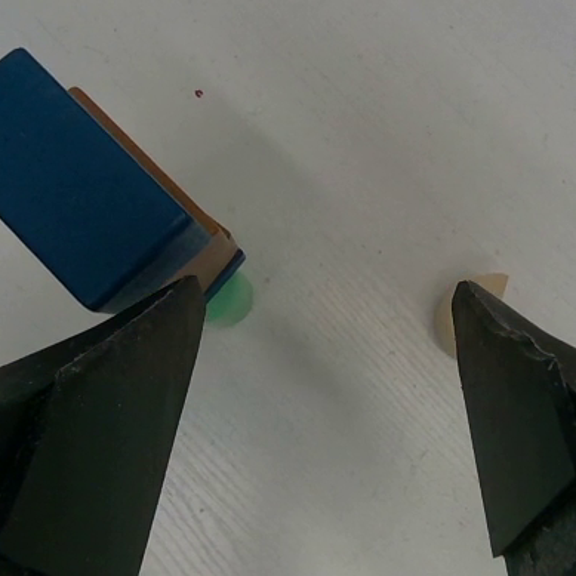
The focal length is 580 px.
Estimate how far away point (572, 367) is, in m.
0.090
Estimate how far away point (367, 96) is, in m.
0.315
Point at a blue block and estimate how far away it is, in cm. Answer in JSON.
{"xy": [33, 154], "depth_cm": 12.9}
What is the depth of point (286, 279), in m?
0.292
